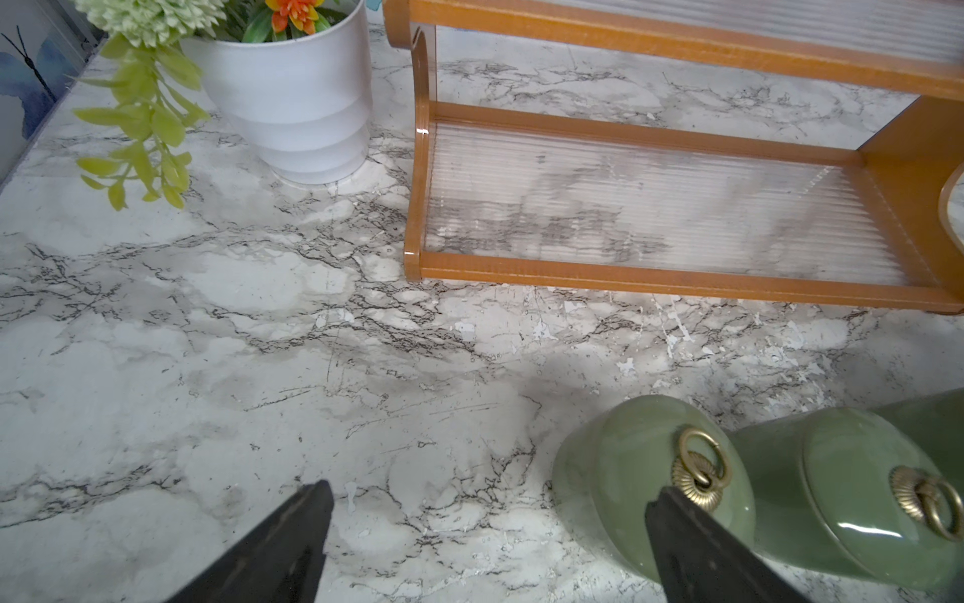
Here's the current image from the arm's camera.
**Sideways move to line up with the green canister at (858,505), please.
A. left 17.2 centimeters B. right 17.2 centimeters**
B. right 17.2 centimeters

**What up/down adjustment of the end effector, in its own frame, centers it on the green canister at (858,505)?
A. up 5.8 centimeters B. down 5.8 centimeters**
B. down 5.8 centimeters

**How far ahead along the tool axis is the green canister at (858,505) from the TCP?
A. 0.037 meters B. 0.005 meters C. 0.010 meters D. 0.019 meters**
A. 0.037 meters

